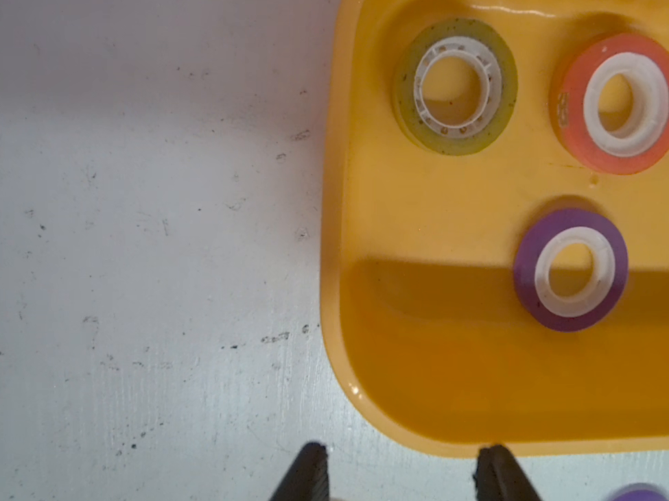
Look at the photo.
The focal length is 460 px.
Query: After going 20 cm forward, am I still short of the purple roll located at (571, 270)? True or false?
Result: False.
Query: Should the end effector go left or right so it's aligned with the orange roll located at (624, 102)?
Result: right
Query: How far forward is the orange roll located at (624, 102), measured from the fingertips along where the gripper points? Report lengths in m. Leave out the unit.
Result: 0.141
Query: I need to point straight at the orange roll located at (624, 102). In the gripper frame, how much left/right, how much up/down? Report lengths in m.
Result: right 0.100 and up 0.037
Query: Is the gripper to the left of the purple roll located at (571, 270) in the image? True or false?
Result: True.
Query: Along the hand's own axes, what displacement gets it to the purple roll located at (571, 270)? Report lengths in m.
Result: right 0.081, down 0.032 and forward 0.119
